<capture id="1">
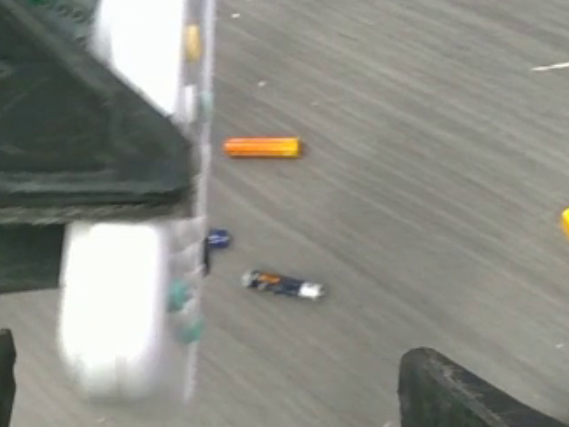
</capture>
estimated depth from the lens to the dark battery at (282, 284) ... 15.3 inches
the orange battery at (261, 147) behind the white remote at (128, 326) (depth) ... 11.7 inches
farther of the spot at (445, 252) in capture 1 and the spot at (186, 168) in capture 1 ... the spot at (445, 252) in capture 1
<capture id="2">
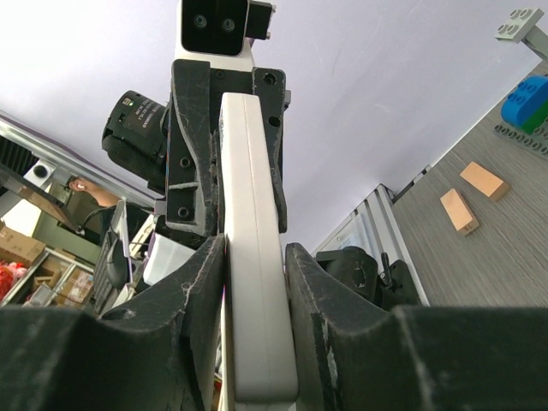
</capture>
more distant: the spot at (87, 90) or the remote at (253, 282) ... the spot at (87, 90)
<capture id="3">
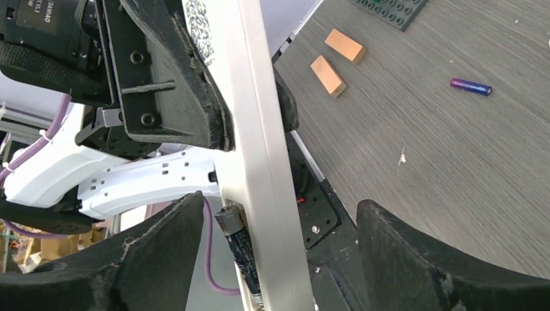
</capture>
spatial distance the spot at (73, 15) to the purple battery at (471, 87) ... 14.8 inches
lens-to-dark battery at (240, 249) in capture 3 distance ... 5.6 inches
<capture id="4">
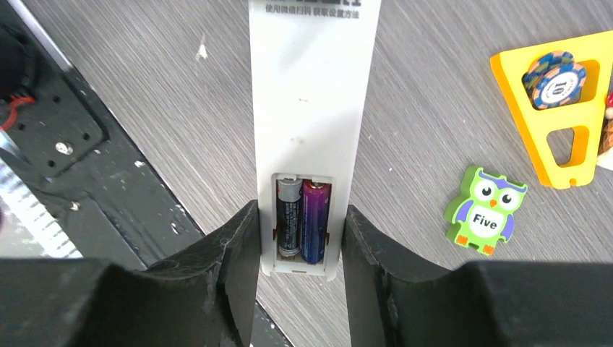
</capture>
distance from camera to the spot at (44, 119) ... 10.7 inches
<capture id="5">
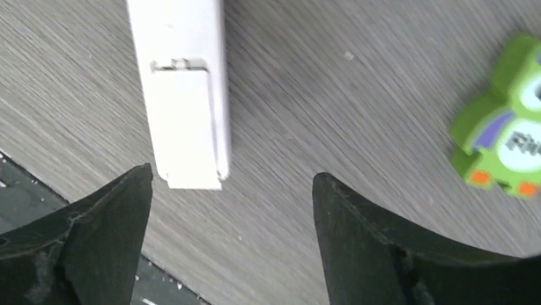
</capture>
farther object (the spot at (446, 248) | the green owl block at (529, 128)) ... the green owl block at (529, 128)
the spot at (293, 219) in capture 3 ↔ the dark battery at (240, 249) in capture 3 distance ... 1.0 inches
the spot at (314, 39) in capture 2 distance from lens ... 23.3 inches
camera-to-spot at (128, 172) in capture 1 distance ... 4.9 inches
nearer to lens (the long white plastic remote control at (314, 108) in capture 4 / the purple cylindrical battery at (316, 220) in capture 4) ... the long white plastic remote control
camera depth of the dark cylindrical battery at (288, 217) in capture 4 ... 5.0 inches
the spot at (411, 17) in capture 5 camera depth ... 6.6 inches
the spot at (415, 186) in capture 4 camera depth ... 11.2 inches
